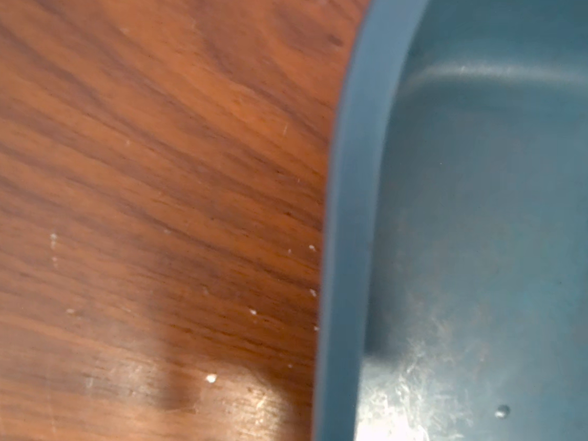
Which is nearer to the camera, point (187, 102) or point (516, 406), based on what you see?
point (187, 102)

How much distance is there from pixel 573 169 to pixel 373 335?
85 mm

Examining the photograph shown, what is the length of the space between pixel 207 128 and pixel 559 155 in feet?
0.363

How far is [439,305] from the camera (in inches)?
4.54

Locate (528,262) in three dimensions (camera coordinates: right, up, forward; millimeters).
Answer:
(82, -14, 116)

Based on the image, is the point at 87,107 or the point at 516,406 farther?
the point at 516,406

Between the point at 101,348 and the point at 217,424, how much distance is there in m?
0.042

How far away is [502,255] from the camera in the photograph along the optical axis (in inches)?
4.53

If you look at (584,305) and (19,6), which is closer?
(19,6)

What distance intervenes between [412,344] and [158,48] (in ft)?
0.365

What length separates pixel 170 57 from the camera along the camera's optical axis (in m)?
0.098

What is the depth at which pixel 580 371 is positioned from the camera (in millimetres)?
121

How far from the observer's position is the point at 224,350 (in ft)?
0.356

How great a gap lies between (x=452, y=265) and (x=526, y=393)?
0.194ft

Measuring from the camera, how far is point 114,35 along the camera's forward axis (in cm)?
9.6

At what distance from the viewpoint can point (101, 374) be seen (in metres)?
0.105

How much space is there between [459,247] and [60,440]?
0.138 m

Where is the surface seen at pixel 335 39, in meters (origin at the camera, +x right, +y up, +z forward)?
(0.012, 0.045, 0.101)

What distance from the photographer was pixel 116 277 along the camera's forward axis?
0.103 metres

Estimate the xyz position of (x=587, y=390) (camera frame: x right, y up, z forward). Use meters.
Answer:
(0.113, -0.061, 0.122)

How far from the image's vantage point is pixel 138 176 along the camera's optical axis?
3.95 inches
